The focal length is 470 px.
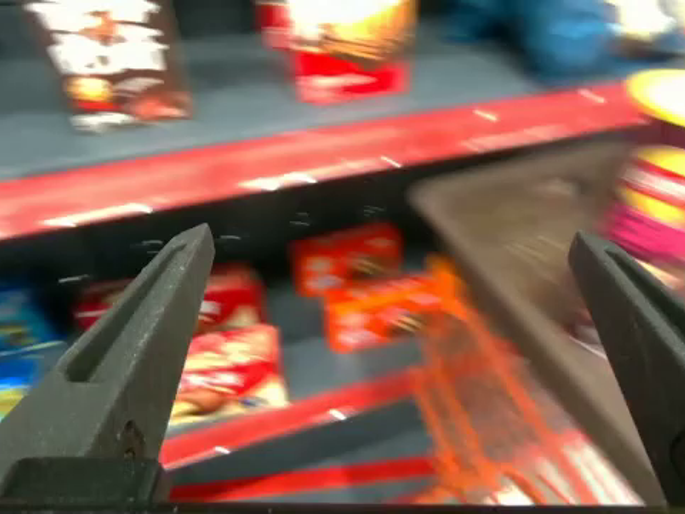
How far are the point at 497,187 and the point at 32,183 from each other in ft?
1.421

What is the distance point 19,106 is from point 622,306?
570 millimetres

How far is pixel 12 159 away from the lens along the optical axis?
0.412 meters

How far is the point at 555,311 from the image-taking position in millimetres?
450

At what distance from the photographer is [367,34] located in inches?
18.32

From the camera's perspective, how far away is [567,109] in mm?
525

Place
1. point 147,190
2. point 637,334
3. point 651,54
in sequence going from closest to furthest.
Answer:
point 637,334, point 147,190, point 651,54

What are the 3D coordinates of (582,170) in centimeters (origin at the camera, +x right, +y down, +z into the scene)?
(28.2, -10.1, 53.3)

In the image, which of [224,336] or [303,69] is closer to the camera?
[303,69]

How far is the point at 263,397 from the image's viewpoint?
62.5cm

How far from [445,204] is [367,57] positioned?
0.172 metres

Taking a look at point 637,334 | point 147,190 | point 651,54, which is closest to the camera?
point 637,334

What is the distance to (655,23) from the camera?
1.817ft

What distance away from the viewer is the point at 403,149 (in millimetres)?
485

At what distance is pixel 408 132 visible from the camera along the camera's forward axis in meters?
0.480

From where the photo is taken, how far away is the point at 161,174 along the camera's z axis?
41.2 cm

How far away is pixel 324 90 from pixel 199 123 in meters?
0.130

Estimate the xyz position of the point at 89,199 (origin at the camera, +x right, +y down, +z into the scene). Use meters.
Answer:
(-0.213, -0.049, 0.402)

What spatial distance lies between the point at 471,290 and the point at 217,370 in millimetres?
338

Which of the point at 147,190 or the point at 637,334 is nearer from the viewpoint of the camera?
the point at 637,334

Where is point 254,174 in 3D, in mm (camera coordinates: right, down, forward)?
(-81, -76, 437)

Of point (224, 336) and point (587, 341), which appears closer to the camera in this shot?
point (587, 341)

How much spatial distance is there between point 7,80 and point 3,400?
0.358 meters
